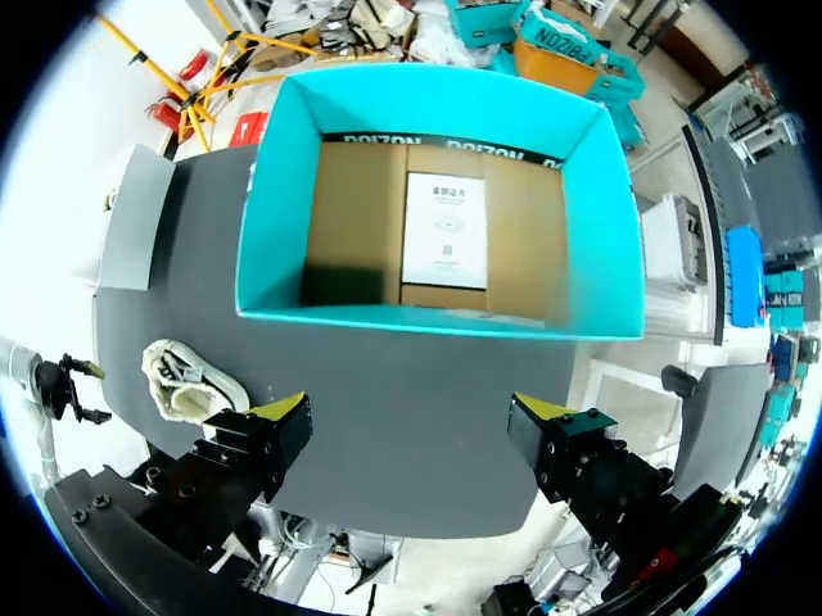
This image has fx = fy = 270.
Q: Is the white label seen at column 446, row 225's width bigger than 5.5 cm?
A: Yep.
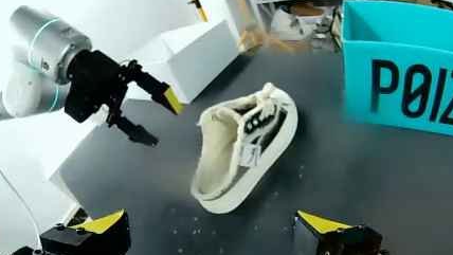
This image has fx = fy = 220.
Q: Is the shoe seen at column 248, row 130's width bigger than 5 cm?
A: Yep.
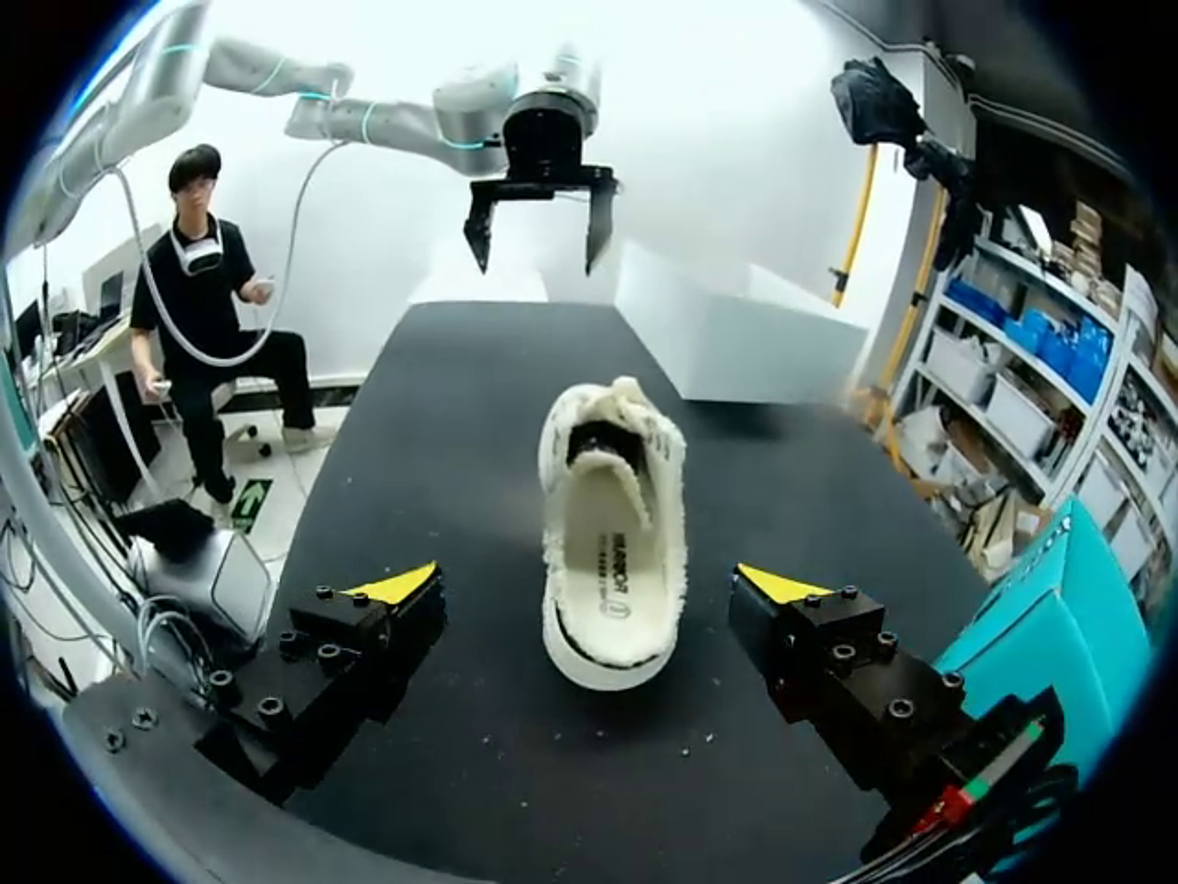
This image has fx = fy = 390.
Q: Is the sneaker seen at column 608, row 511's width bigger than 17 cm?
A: Nope.
